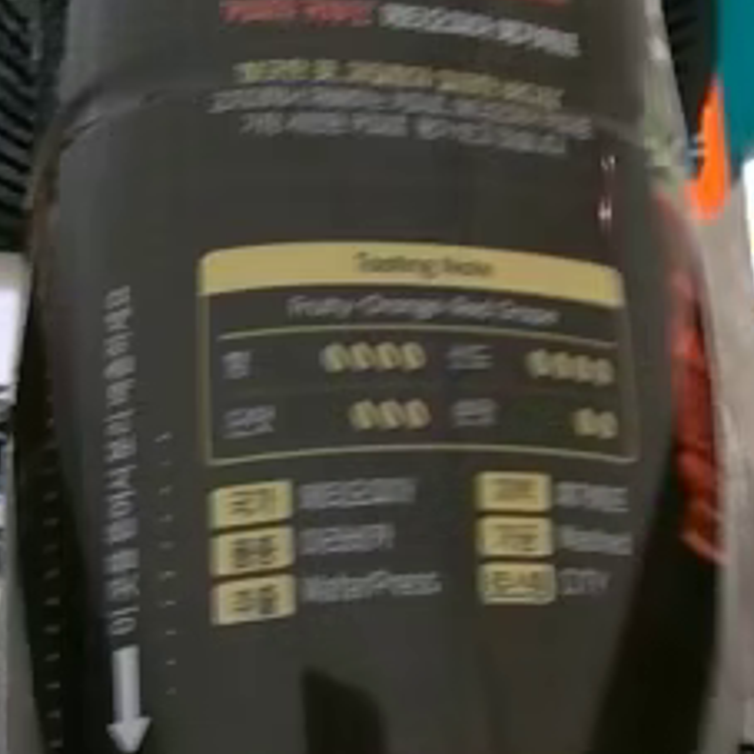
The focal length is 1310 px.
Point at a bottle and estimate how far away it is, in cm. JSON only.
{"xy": [367, 207], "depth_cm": 8.9}
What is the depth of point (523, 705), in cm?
8.5
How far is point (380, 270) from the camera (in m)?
0.087
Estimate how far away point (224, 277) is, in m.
0.087
